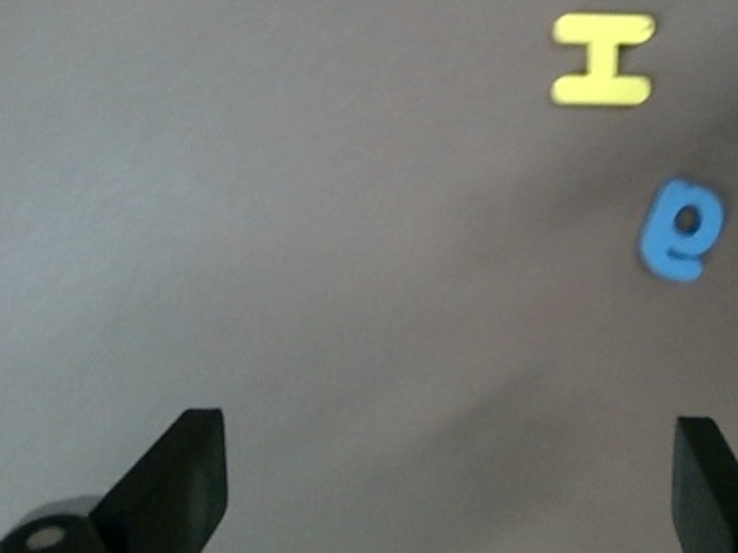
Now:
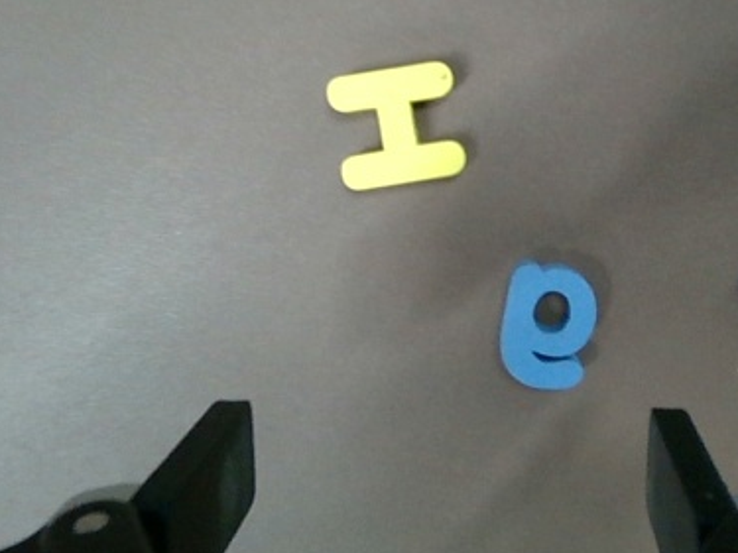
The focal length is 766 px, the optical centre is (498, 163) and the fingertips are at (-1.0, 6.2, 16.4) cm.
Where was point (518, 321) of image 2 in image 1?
[660, 224]
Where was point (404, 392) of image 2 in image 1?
[560, 264]
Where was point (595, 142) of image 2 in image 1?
out of view
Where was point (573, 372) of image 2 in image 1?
[693, 270]
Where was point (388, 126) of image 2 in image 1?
[596, 59]
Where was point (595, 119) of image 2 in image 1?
out of view
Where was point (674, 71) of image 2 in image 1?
out of view
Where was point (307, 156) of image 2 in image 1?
[526, 70]
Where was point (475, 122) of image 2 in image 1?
[659, 66]
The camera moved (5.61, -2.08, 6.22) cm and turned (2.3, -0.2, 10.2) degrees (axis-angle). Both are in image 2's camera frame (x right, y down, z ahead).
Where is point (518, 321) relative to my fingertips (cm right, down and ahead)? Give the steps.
In image 1: (660, 224)
Lens distortion: small
Without the rotation = (660, 224) rotated by (-2.3, 0.2, -10.2) degrees = (674, 225)
Shift in x = 674 − 518 = 156 px
Pixels from centre = 674 − 498 = 176 px
Depth = (focal length × move right − pixels from centre × move ahead) ÷ shift = (766 × 5.61 − 176 × 6.22) ÷ 156 = (4297.26 − 1094.72) ÷ 156 = 3202.54 ÷ 156 = 20.5 cm
Right of the camera = (x − centre x) × depth ÷ focal length = (518 − 498) × 20.5 ÷ 766 = 0.5 cm
Down from the camera = (y − centre y) × depth ÷ focal length = (321 − 163) × 20.5 ÷ 766 = 4.2 cm
From the fingertips = (right, down, depth) − fingertips = (0.5, 4.2, 20.5) − (-1.0, 6.2, 16.4) = (1.5, -2.0, 4.1) cm
Between the fingers? no
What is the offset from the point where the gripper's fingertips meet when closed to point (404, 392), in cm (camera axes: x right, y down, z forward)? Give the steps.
In image 1: (560, 264)
Lens distortion: small
Without the rotation = (560, 264) rotated by (-2.3, 0.2, -10.2) degrees = (583, 282)
Shift in x = 583 − 404 = 179 px
Pixels from centre = 583 − 498 = 85 px
Depth = (focal length × move right − pixels from centre × move ahead) ÷ shift = (766 × 5.61 − 85 × 6.22) ÷ 179 = (4297.26 − 528.7) ÷ 179 = 3768.56 ÷ 179 = 21.1 cm
Right of the camera = (x − centre x) × depth ÷ focal length = (404 − 498) × 21.1 ÷ 766 = -2.6 cm
Down from the camera = (y − centre y) × depth ÷ focal length = (392 − 163) × 21.1 ÷ 766 = 6.3 cm
From the fingertips = (right, down, depth) − fingertips = (-2.6, 6.3, 21.1) − (-1.0, 6.2, 16.4) = (-1.6, 0.1, 4.7) cm
Between the fingers? no
